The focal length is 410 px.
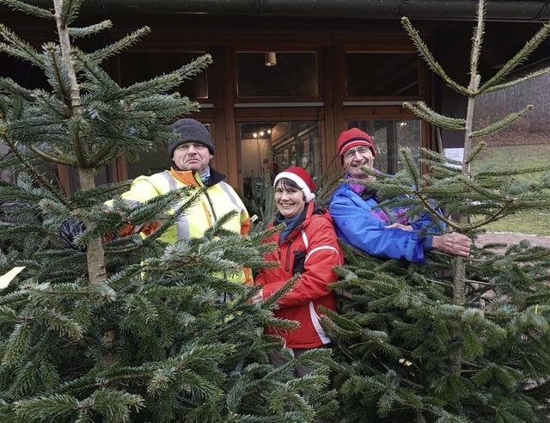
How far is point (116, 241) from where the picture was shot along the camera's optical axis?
150cm

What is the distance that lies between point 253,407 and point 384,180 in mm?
1302

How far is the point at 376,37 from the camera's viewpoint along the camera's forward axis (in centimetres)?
511

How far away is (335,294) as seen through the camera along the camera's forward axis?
2.56m

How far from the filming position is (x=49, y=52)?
1.08 metres

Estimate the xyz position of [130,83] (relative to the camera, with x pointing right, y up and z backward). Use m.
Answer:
(-1.67, 1.48, -4.78)

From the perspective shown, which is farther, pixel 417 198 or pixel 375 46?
pixel 375 46

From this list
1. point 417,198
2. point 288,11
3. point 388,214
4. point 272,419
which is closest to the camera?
point 272,419

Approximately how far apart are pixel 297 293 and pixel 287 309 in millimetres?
203

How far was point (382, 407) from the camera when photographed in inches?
76.4

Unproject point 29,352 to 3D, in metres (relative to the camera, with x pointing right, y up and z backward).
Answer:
(-0.70, -0.40, -1.18)

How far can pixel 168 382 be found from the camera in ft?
4.04

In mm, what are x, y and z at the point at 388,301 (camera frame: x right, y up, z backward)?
(533, -424, -1951)

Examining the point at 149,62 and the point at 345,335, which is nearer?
the point at 345,335

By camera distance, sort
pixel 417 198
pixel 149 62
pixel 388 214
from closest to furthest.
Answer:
1. pixel 417 198
2. pixel 388 214
3. pixel 149 62

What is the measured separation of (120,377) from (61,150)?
82cm

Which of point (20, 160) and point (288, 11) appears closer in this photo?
point (20, 160)

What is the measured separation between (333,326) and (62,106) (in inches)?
63.7

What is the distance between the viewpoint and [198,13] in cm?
340

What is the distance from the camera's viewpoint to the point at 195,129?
2422mm

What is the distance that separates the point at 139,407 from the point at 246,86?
14.2 feet

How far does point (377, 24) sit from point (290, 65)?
45.3 inches

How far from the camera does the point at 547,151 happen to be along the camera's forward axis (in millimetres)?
17750
